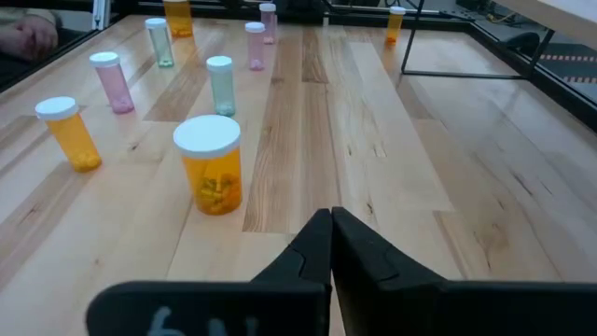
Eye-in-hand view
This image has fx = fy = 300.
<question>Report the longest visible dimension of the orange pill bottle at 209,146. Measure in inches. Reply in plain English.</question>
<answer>Around 2.9 inches long.</answer>
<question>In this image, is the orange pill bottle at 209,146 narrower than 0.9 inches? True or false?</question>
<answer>false</answer>
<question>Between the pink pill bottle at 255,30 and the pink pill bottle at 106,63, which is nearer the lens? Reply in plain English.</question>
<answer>The pink pill bottle at 106,63 is nearer.</answer>
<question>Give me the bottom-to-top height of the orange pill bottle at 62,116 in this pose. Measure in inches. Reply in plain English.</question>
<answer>It's 2.4 inches tall.</answer>
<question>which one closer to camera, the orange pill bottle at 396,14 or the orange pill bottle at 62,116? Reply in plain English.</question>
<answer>It's the orange pill bottle at 62,116.</answer>
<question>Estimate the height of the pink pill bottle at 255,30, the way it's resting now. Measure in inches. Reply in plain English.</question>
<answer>It's 2.4 inches tall.</answer>
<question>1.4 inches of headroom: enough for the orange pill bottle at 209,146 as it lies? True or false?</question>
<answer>false</answer>
